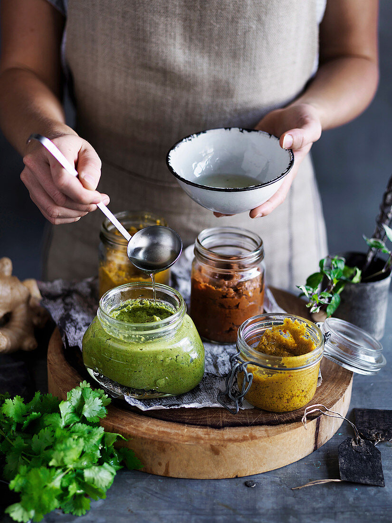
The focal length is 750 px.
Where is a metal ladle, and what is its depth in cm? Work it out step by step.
Location: (144, 240)
Opposite edges: (31, 135), (171, 265)
Apparent size = sqrt((171 - 31)**2 + (265 - 135)**2) = 191 px
Actual size ~ 18.1 cm
Depth = focal length * actual size / apparent size = 750 * 18.1 / 191 = 71.1 cm
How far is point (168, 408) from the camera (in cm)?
68.0
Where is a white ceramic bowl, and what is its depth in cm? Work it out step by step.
Location: (226, 162)
Opposite edges: (168, 167), (291, 167)
Apparent size = 291 - 168 = 123 px
Actual size ~ 12.3 cm
Depth = focal length * actual size / apparent size = 750 * 12.3 / 123 = 75.0 cm
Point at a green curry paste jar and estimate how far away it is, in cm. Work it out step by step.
Location: (143, 343)
Opposite edges: (98, 310), (198, 382)
Apparent size = sqrt((198 - 98)**2 + (382 - 310)**2) = 123 px
Actual size ~ 11.3 cm
Depth = focal length * actual size / apparent size = 750 * 11.3 / 123 = 68.9 cm
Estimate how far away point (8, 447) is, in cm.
63.9
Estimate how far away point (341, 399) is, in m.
0.70
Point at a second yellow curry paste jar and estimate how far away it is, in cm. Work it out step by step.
Location: (281, 361)
Opposite edges: (277, 411), (281, 314)
Apparent size = sqrt((281 - 277)**2 + (411 - 314)**2) = 97 px
Actual size ~ 8.8 cm
Depth = focal length * actual size / apparent size = 750 * 8.8 / 97 = 68.0 cm
